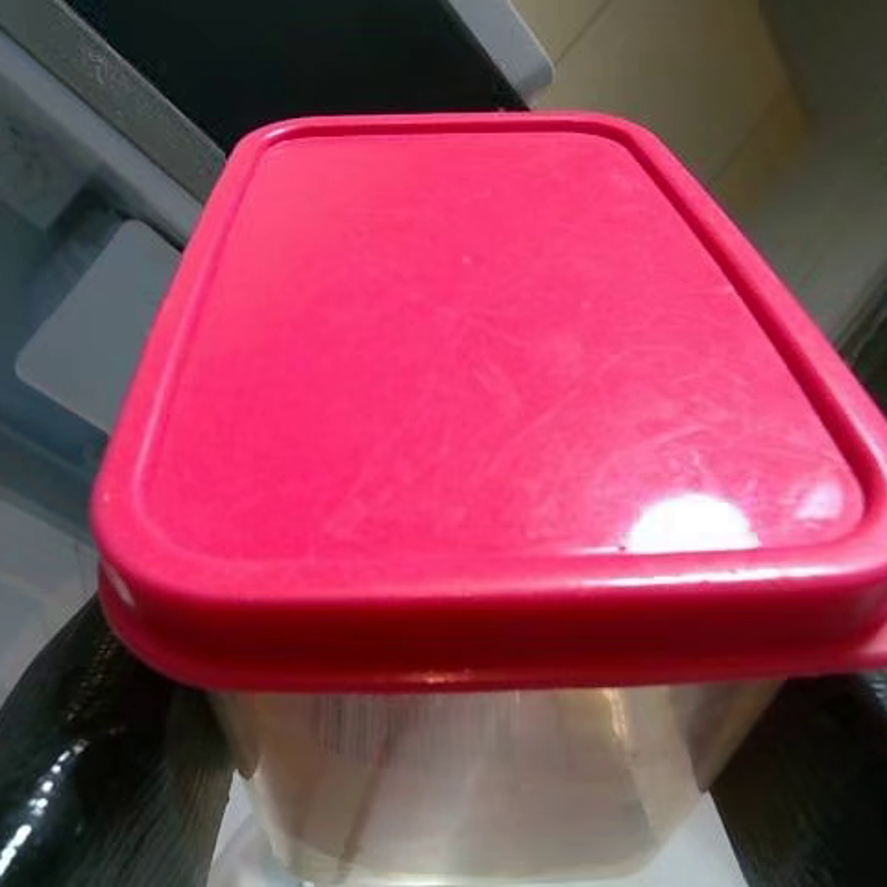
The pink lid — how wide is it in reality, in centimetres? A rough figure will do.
About 6cm

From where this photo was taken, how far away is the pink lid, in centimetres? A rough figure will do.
About 6cm

